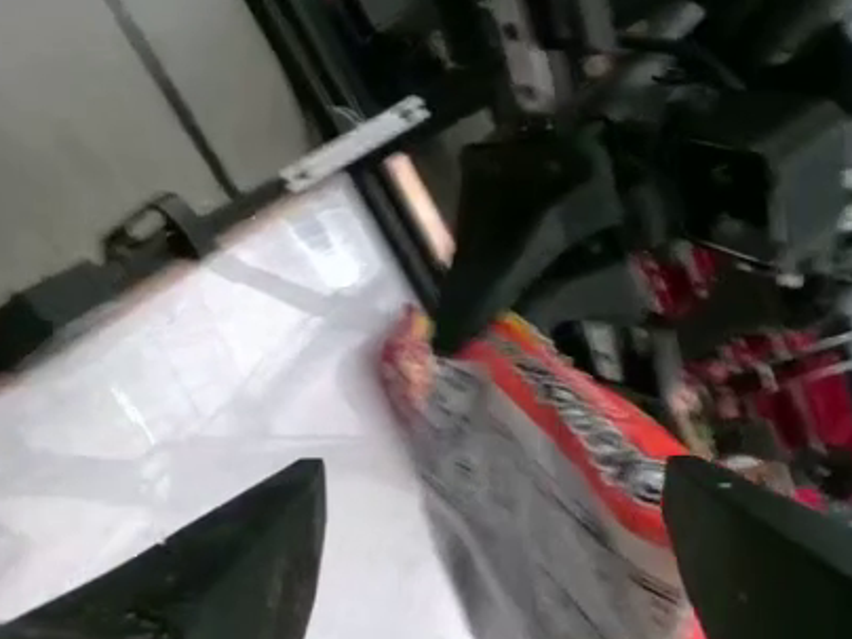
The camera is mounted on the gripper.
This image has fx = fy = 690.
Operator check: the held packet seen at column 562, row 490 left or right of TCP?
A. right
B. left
A
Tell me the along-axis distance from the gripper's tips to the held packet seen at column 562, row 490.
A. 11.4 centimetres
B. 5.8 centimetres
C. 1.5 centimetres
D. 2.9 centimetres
B
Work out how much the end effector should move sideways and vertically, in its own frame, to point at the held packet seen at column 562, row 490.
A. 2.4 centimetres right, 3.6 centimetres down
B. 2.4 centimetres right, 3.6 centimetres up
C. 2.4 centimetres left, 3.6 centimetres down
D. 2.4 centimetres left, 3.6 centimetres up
A
